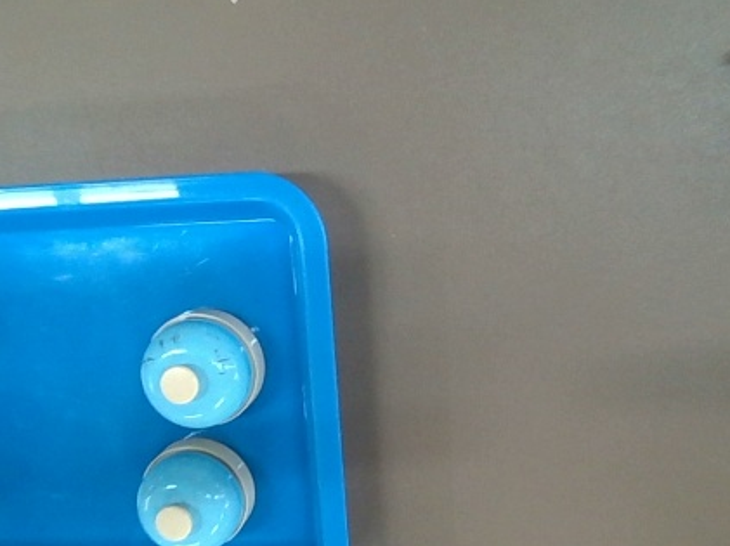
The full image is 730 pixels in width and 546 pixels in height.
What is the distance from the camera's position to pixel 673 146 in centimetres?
33.4

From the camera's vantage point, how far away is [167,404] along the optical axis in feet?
1.133

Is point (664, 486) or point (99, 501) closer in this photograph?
point (664, 486)

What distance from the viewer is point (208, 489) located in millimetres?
354

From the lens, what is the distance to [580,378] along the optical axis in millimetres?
354

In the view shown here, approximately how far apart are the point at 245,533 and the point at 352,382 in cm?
11.5

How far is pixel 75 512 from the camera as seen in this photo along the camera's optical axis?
1.323 ft

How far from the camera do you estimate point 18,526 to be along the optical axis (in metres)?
0.410

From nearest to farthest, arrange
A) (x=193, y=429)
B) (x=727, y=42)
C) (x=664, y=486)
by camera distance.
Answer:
(x=727, y=42), (x=664, y=486), (x=193, y=429)

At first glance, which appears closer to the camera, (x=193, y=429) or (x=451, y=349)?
(x=451, y=349)

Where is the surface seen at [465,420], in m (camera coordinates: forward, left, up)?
(0.366, -0.056, -0.082)

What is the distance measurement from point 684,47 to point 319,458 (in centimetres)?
27.4

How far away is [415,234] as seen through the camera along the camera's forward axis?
14.06 inches

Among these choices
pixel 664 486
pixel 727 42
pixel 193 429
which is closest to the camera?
pixel 727 42

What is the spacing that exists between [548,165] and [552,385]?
0.117 m

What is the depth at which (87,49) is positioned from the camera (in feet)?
1.212

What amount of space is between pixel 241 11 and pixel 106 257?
15.1 centimetres

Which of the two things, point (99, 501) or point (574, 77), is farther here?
point (99, 501)

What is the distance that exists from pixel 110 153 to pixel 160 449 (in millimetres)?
170

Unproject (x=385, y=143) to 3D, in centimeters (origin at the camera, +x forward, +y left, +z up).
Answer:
(35.4, -1.1, 6.7)

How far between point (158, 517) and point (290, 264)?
152 millimetres

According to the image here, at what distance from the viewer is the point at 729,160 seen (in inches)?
13.03

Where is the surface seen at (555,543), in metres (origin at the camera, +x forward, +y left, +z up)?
(0.367, -0.109, -0.154)
